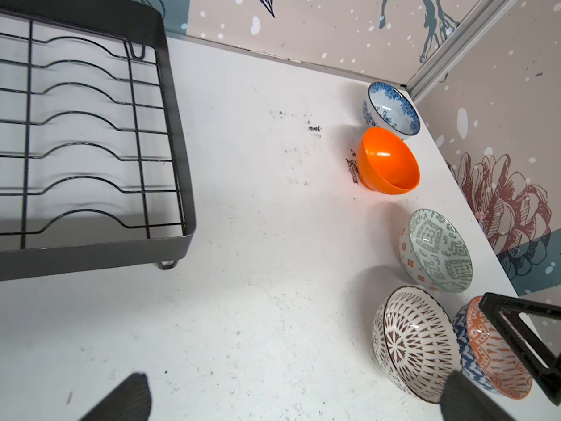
**Question:** Is the black dish rack @ x=28, y=175 inside 13 cm of the manipulator's finger tips? True or false?
**Answer:** false

